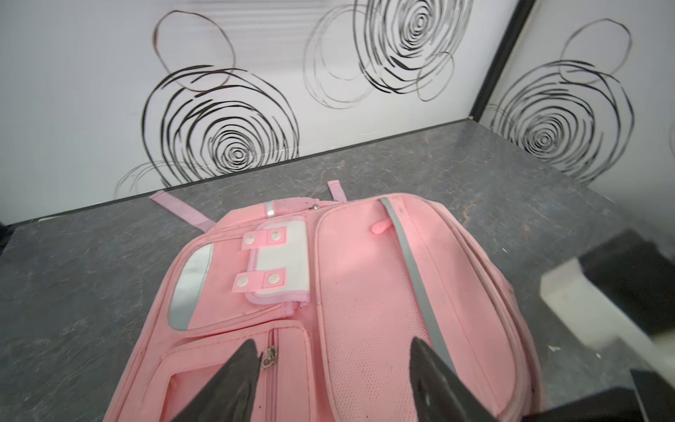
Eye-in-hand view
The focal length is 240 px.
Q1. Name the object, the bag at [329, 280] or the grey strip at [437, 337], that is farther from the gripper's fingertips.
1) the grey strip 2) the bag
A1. 2)

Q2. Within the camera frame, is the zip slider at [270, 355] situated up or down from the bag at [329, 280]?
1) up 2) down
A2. 2)

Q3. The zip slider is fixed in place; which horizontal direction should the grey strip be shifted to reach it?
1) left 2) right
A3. 1)

